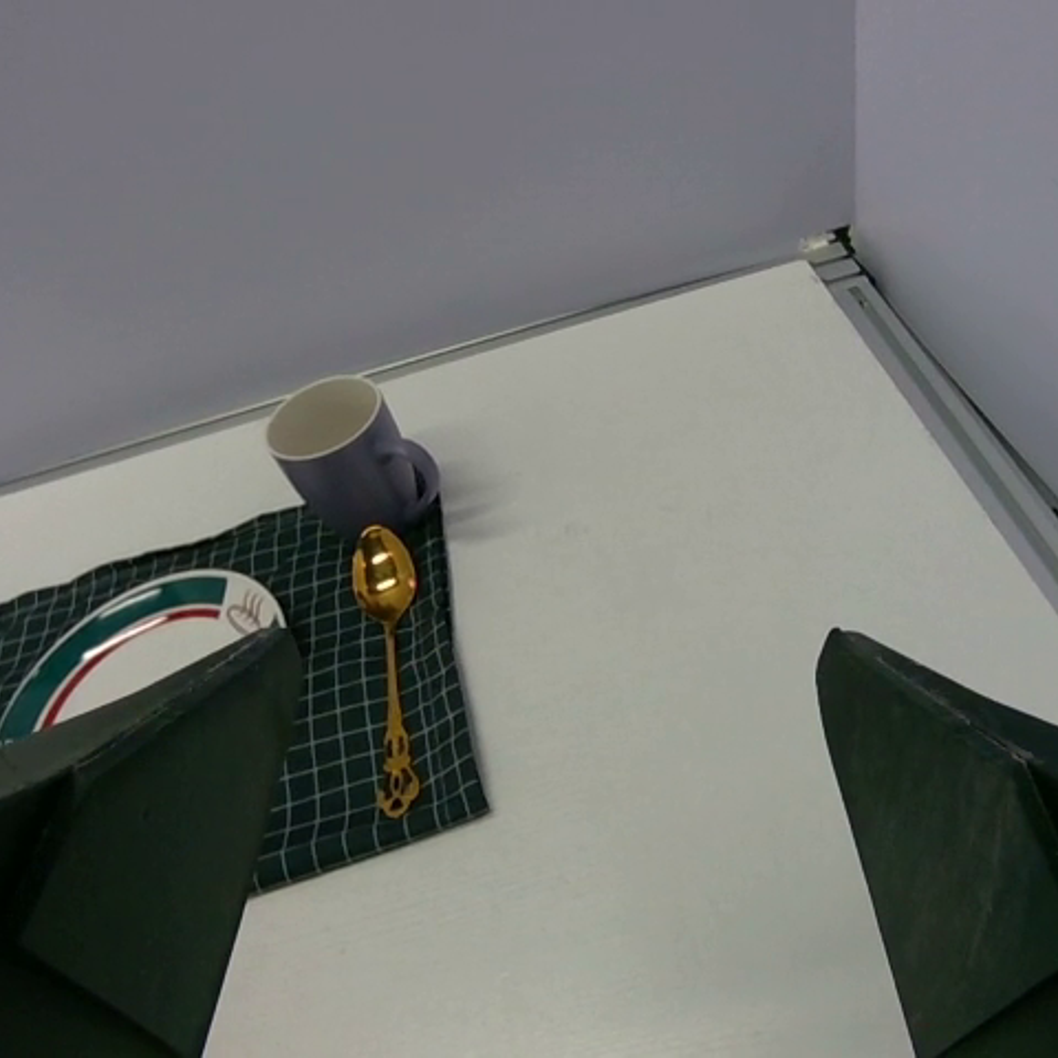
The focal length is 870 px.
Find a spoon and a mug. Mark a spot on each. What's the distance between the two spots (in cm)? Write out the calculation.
Spoon: pixel (389, 660), depth ≈ 53.7 cm
Mug: pixel (340, 457), depth ≈ 52.6 cm
Offset across the image ≈ 12.7 cm
Depth offset = 53.7 - 52.6 = 1.1 cm
Distance = √(offset across the image² + depth offset²) = √(12.7² + 1.1²) = 12.7 cm
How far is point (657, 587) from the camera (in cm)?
53.1
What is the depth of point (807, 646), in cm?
47.7
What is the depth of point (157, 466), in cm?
75.4
